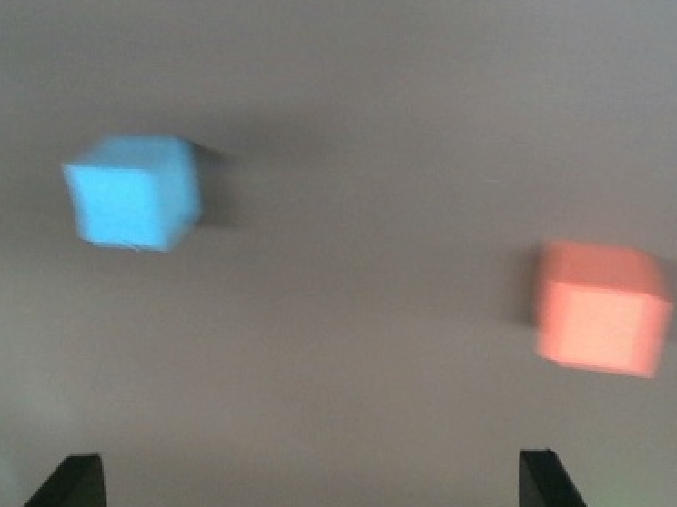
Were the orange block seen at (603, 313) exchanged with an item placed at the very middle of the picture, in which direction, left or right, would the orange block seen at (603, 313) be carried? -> left
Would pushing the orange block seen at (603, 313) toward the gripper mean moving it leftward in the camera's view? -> yes
